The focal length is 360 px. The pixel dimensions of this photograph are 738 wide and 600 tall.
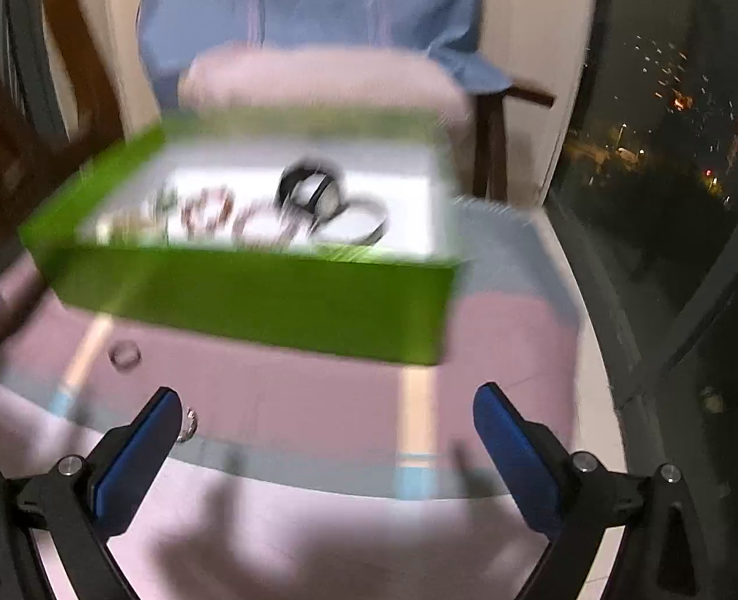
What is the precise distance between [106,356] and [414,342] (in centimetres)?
18.6

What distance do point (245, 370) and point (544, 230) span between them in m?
1.117

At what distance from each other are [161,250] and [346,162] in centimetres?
21.2

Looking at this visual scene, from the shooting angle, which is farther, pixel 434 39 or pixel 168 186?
pixel 434 39

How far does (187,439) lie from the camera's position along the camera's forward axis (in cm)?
15.1

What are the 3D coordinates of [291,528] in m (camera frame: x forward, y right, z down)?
(0.128, -0.031, 0.099)

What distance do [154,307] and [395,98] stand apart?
291mm

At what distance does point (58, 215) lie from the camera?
182mm

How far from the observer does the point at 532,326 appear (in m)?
0.206

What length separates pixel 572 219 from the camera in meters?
0.977

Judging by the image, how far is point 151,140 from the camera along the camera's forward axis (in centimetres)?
27.9

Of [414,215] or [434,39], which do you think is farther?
[434,39]

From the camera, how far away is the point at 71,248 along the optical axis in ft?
0.484

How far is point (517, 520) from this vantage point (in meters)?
0.131

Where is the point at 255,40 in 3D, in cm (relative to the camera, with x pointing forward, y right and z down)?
(71.9, -28.0, -68.1)

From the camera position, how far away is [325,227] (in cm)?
26.5

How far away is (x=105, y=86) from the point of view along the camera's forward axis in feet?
0.770

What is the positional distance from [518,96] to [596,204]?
405 millimetres

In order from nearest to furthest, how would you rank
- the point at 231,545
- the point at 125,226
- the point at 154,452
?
1. the point at 154,452
2. the point at 231,545
3. the point at 125,226

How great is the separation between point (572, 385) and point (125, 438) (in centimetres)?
22.7

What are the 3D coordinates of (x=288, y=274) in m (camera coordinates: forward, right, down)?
(0.146, -0.034, -0.011)

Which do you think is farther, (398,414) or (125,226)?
(125,226)

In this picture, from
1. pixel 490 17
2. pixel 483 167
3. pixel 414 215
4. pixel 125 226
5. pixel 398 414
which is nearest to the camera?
pixel 398 414
